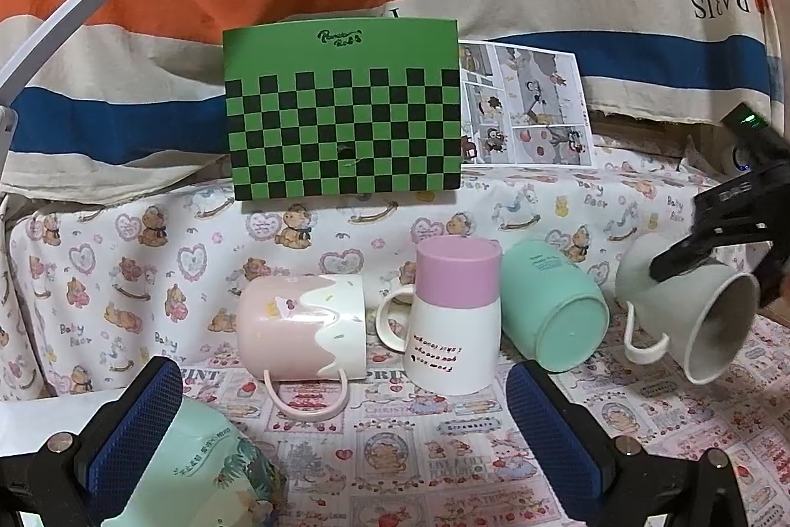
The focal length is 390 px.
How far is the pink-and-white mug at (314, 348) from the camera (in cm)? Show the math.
Actual size ~ 9.1 cm
Endpoints: (238, 350), (365, 347)
Size in the image = sqrt((365 - 238)**2 + (350 - 347)**2) = 127 px
Depth = focal length * actual size / size in the image = 390 * 9.1 / 127 = 27.9 cm
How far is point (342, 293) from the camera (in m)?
0.273
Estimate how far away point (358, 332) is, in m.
0.260
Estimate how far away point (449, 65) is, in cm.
25.4
